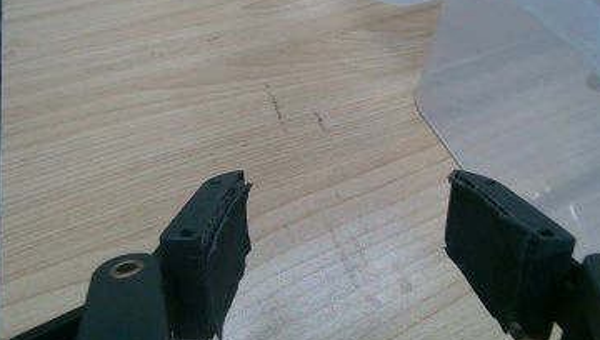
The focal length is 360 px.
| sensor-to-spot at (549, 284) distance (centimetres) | 7.0 |
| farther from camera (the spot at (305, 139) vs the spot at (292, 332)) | spot at (305, 139) |
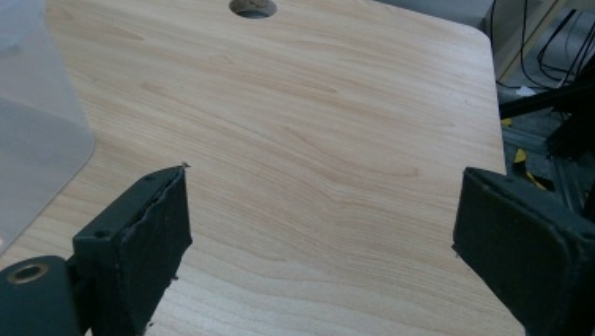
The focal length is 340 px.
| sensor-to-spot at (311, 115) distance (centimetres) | 26.0 |
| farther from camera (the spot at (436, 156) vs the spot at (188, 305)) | spot at (436, 156) |
